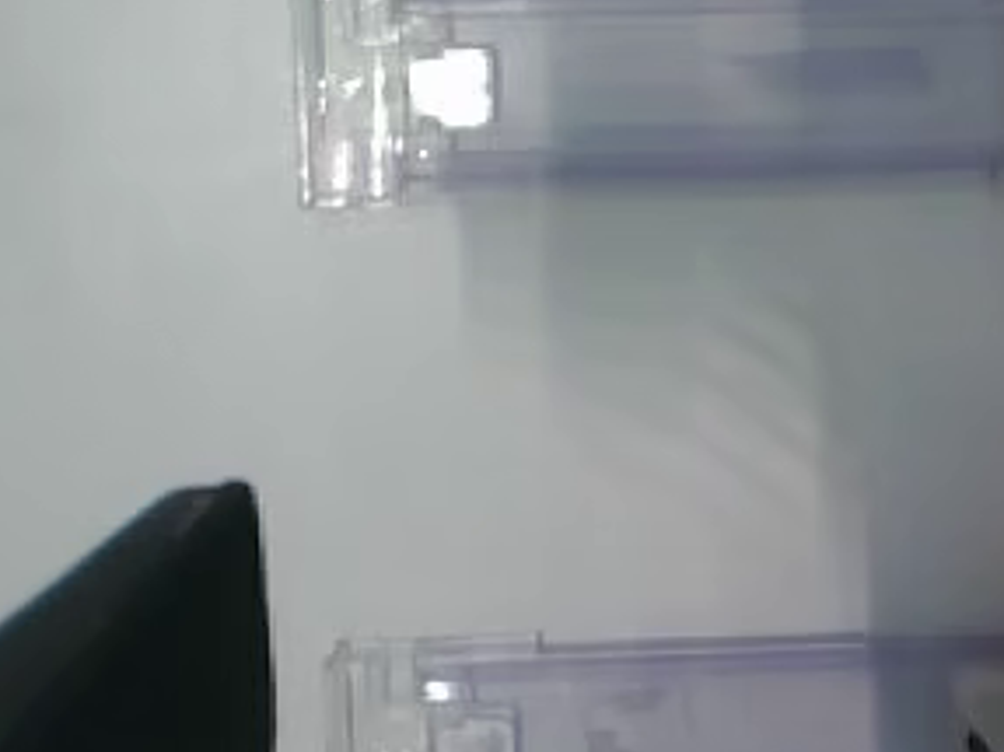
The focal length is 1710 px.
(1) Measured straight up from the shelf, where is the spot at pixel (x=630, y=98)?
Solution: 0.0 centimetres
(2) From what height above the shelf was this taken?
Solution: 28.6 centimetres
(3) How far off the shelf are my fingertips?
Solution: 17.0 centimetres
